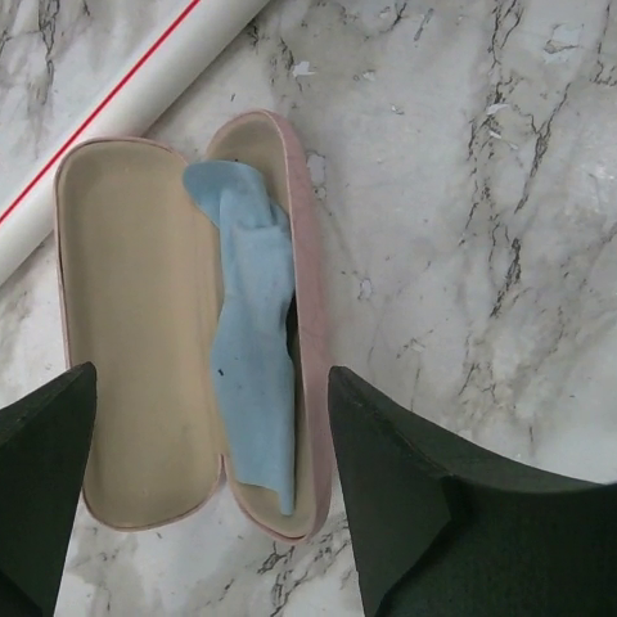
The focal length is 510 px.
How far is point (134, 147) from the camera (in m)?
0.21
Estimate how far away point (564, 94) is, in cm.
18.1
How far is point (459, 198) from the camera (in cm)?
19.4
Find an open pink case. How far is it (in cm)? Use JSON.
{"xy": [127, 323], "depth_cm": 22.6}
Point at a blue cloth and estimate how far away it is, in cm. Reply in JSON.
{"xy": [248, 333], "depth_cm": 19.5}
